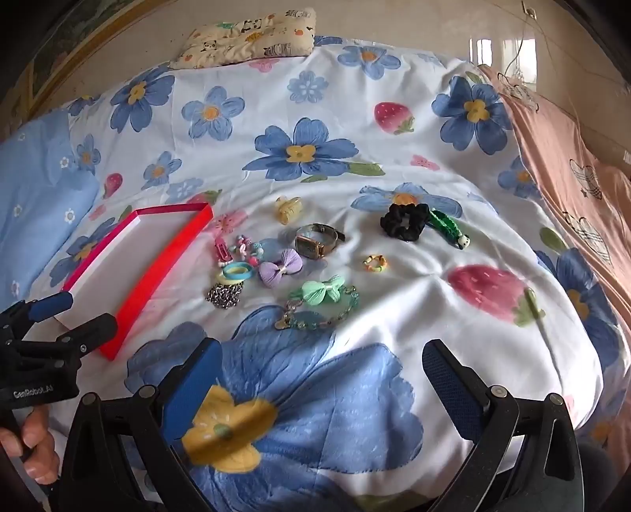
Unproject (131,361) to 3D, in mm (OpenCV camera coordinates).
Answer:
(-182, 89, 169)

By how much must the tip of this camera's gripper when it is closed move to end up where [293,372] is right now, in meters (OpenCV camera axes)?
(-0.021, 0.037, 0.033)

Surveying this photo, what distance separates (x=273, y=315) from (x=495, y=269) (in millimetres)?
261

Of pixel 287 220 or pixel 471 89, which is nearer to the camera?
pixel 287 220

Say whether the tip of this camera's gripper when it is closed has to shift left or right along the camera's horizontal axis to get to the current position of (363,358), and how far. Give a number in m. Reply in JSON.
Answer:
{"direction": "right", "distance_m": 0.031}

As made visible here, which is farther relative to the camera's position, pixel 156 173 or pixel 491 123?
pixel 156 173

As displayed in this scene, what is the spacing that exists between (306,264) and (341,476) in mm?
222

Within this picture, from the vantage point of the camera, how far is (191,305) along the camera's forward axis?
0.771 feet

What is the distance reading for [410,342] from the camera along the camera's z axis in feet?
0.597

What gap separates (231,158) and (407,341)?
620 millimetres

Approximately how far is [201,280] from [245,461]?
211 millimetres

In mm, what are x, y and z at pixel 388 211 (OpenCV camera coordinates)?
(101, -87, 346)

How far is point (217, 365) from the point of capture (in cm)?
10.0

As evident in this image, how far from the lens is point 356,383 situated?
0.152 m

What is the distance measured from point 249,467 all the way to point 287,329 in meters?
0.119

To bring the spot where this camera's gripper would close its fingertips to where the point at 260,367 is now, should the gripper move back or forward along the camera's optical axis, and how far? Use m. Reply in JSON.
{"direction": "forward", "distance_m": 0.032}

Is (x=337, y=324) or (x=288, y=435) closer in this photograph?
(x=288, y=435)

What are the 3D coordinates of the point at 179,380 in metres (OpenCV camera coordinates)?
(-0.052, 0.041, 0.071)

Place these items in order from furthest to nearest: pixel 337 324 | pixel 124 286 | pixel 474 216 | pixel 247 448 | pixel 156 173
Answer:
pixel 156 173 > pixel 474 216 > pixel 124 286 > pixel 337 324 > pixel 247 448

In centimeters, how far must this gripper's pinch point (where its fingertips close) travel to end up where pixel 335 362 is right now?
5.4

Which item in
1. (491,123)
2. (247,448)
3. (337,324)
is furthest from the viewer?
(491,123)

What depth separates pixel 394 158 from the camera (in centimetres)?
52.6

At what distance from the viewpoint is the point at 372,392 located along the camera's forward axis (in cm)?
15.3

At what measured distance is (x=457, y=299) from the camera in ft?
0.661

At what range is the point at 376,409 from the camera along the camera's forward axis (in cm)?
14.7

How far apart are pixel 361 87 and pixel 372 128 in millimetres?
128

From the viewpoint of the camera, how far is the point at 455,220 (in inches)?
12.36
